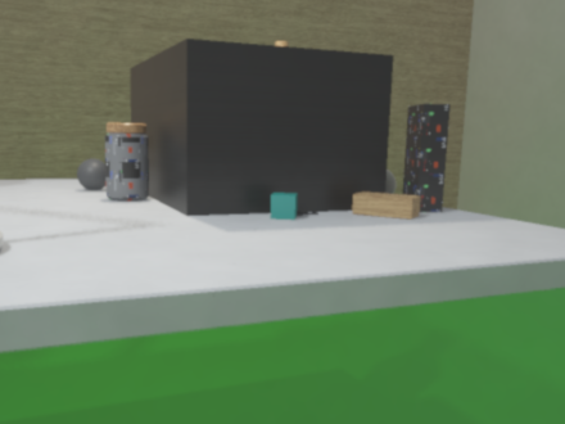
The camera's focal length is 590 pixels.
extra depth of the ball at [91, 175] over pixel [215, 156]:
25 cm
measured depth of the jar at [127, 162]:
89 cm
pixel [93, 373] distance from lens:
215 cm
the cube at [284, 206] camera depth:
75 cm
the block at [387, 204] distance from viewpoint:
80 cm
pixel [230, 107] distance from viewpoint:
77 cm
